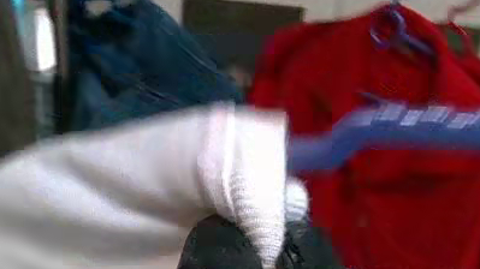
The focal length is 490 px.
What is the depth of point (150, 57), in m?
0.48
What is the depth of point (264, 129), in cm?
9.1
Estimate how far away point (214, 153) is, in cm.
9.0
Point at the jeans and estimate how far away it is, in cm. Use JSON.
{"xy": [140, 66], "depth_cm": 48.7}
